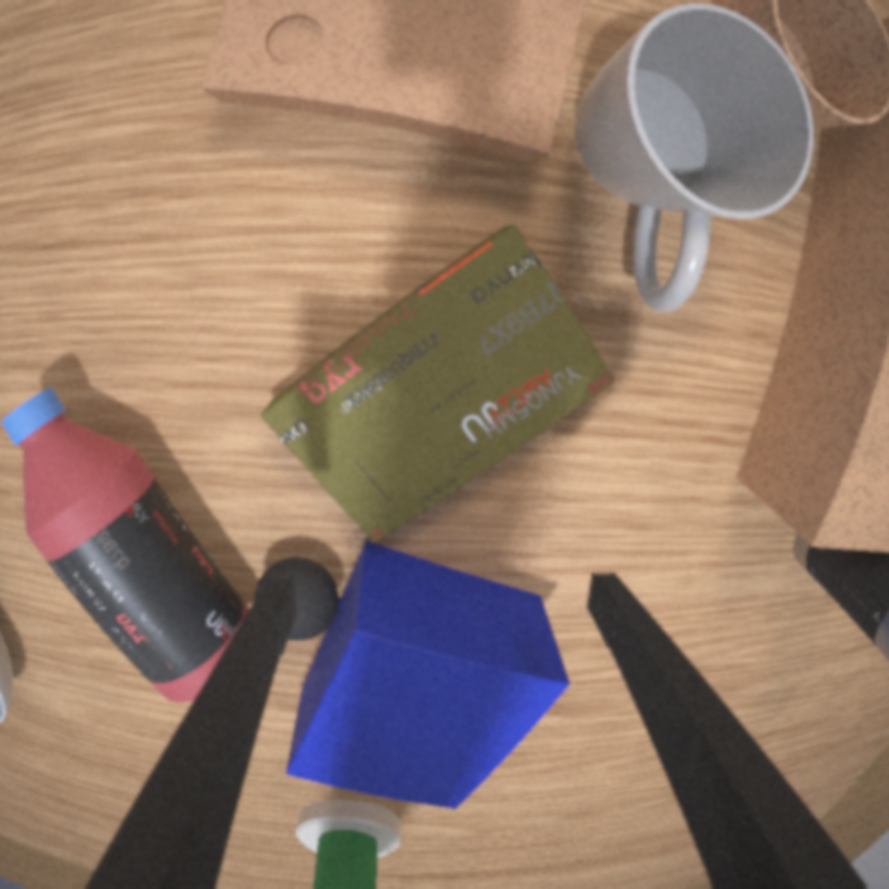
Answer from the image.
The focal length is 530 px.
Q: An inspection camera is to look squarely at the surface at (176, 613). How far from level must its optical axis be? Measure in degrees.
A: 45°
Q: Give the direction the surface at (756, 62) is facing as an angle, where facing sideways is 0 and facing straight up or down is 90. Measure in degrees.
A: 2°
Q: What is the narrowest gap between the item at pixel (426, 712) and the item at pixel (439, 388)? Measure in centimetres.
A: 1.4 centimeters
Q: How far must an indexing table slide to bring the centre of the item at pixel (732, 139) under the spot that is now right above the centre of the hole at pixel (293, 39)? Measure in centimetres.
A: 15.0 centimeters
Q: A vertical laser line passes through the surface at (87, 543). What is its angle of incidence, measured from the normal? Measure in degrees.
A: 25°
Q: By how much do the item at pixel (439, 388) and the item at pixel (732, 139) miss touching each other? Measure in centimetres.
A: 2.7 centimeters
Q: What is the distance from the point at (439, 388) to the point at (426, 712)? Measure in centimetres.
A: 14.6 centimeters
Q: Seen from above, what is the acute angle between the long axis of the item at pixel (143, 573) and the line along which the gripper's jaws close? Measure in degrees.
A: 64°
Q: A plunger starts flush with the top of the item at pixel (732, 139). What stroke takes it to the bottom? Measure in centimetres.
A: 6.8 centimeters
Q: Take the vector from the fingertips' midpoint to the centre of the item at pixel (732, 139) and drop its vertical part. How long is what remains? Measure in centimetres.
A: 18.3 centimeters
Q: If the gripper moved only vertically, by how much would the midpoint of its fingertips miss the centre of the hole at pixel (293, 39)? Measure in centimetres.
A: 19.2 centimeters
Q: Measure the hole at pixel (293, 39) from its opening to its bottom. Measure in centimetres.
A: 0.4 centimeters
